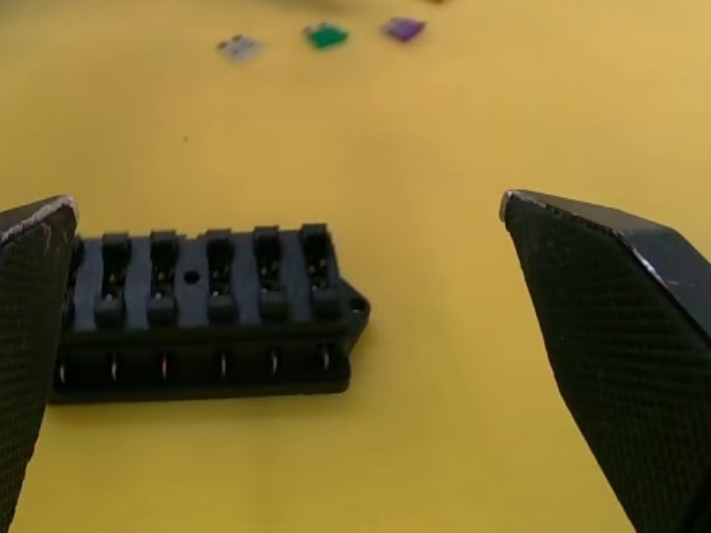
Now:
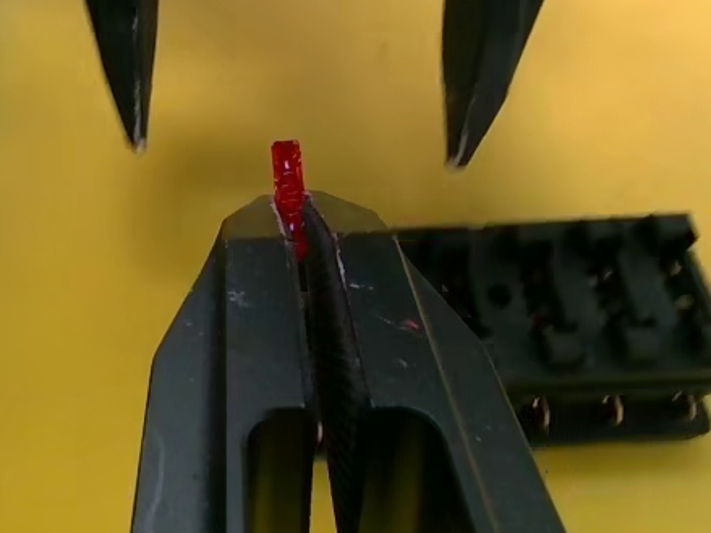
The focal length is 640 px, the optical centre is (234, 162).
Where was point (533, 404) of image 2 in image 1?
[217, 354]
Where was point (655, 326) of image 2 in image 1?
[290, 294]
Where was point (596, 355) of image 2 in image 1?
[249, 313]
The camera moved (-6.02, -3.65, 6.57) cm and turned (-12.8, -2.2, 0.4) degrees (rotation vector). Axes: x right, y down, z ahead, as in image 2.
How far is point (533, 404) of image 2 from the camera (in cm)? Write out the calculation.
Match in image 1: (217, 354)
Lens distortion: small
Without the rotation = (217, 354) rotated by (12.8, 2.2, -0.4) degrees = (243, 206)
Disparity in x = 243 − 533 = -290 px
Pixels from centre = 243 − 234 = 9 px
Depth = (focal length × move right − pixels from centre × move ahead) ÷ disparity = (640 × (-6.02) − 9 × 6.57) ÷ (-290) = (-3852.8 − 59.13) ÷ (-290) = -3911.93 ÷ (-290) = 13.5 cm
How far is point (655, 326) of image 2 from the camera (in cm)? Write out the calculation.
Match in image 1: (290, 294)
Lens distortion: small
Without the rotation = (290, 294) rotated by (12.8, 2.2, -0.4) degrees = (314, 149)
Disparity in x = 314 − 655 = -341 px
Pixels from centre = 314 − 234 = 80 px
Depth = (focal length × move right − pixels from centre × move ahead) ÷ disparity = (640 × (-6.02) − 80 × 6.57) ÷ (-341) = (-3852.8 − 525.6) ÷ (-341) = -4378.4 ÷ (-341) = 12.8 cm
